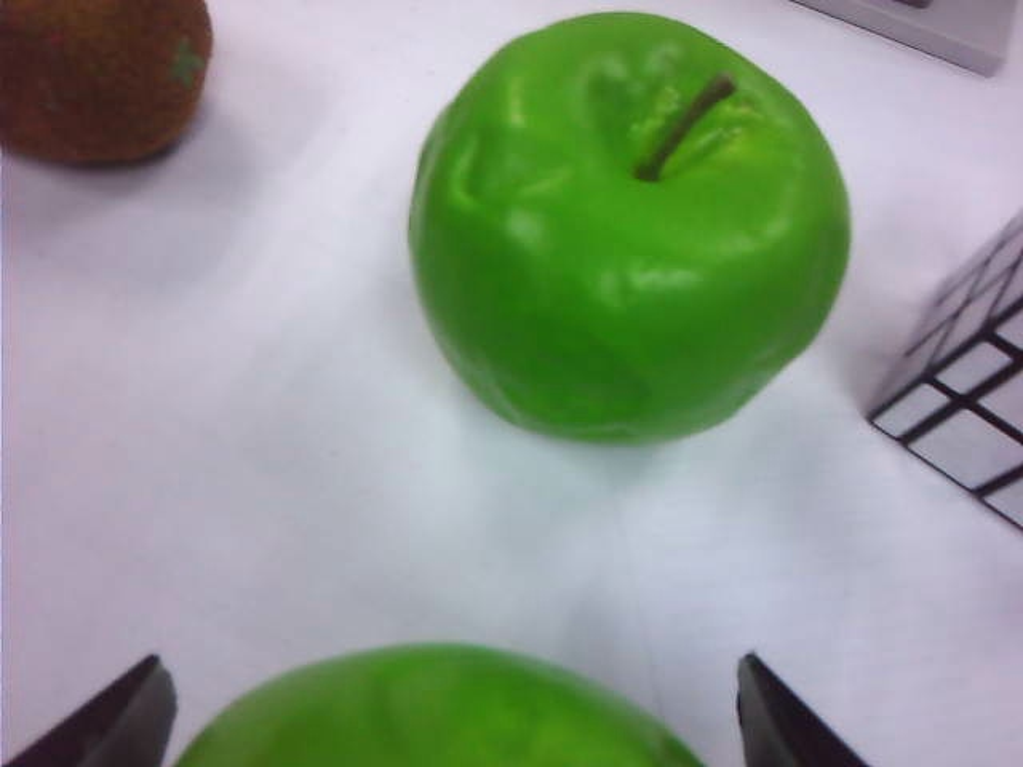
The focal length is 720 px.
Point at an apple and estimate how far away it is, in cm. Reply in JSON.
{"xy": [630, 214], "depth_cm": 10.8}
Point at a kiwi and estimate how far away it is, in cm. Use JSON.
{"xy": [101, 75], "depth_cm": 15.4}
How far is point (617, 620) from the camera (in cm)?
14.8
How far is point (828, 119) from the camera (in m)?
0.22
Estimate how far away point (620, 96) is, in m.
0.12
